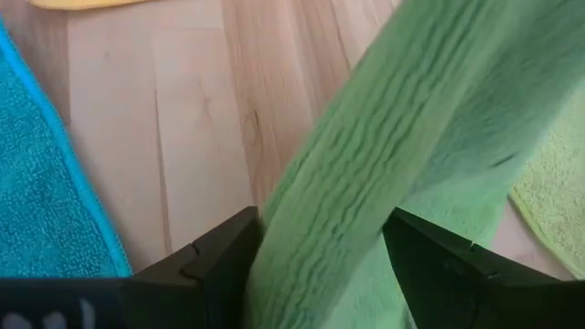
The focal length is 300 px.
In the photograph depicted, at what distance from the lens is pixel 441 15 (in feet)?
0.229

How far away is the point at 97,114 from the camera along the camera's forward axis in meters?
0.157

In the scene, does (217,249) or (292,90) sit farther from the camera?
(292,90)

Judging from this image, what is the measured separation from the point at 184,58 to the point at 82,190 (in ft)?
0.297

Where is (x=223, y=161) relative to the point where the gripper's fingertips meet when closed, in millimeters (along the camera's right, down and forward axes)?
(-50, -21, 54)

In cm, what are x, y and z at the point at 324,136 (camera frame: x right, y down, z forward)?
(0.8, -0.8, 8.0)

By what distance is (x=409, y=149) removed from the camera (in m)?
0.076

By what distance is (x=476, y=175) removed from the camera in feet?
0.551

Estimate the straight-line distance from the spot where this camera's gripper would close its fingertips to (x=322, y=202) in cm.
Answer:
3.3

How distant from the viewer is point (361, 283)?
0.507ft

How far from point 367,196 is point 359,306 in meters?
0.101

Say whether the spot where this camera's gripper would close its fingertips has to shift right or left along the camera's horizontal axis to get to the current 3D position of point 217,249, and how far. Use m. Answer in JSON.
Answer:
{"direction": "left", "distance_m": 0.029}

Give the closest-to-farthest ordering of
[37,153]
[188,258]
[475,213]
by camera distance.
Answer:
1. [188,258]
2. [37,153]
3. [475,213]

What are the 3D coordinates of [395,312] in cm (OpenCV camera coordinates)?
(5.3, 7.8, 15.7)

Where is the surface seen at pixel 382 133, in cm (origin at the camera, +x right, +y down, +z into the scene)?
(2.2, -0.8, 7.5)

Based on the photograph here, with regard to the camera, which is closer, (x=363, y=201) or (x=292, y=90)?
(x=363, y=201)

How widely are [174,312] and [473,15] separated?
8.8 centimetres

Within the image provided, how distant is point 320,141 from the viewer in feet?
0.264

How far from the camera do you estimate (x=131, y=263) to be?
0.466ft

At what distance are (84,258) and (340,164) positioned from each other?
5.16 inches

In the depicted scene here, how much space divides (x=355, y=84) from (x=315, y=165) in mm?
24

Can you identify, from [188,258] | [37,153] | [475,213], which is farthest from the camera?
[475,213]

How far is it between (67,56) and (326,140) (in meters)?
0.167

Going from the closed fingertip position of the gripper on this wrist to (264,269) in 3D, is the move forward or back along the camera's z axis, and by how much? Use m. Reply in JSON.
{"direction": "back", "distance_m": 0.027}

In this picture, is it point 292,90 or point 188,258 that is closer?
point 188,258

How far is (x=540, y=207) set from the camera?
194mm

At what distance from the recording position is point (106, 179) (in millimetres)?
150
